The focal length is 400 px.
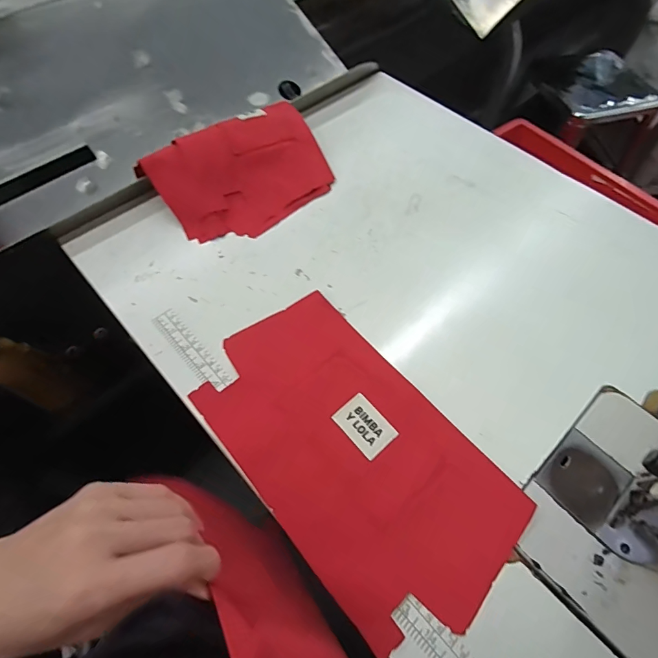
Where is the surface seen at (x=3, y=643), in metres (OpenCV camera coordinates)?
(-0.145, 0.140, 0.181)

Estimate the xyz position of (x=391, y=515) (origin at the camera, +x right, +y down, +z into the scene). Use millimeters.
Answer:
(48, 144, 311)

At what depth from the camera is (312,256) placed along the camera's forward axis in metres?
0.444

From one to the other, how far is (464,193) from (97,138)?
1.664 feet

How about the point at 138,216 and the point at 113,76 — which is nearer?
the point at 138,216

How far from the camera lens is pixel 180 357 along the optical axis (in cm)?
37.7

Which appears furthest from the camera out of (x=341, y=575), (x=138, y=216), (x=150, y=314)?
(x=138, y=216)

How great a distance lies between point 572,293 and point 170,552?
1.493ft

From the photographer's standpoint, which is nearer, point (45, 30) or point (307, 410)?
point (307, 410)

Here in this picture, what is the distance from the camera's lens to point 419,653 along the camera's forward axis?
270 millimetres

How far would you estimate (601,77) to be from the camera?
1.180m

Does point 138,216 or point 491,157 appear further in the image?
point 491,157

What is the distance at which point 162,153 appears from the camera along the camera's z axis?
457 mm

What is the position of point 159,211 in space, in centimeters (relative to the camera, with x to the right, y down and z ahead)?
(-19.7, -13.6, 47.0)

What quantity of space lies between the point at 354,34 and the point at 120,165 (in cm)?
169.3

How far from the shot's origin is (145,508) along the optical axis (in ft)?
0.707

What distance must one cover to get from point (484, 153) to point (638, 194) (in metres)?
0.726

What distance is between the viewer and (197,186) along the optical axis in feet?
1.501

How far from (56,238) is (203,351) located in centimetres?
22.9

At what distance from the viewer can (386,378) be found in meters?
0.367

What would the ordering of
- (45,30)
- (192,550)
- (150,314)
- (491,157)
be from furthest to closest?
1. (45,30)
2. (491,157)
3. (150,314)
4. (192,550)

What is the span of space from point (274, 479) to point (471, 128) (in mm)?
519

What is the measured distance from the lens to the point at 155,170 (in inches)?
17.86
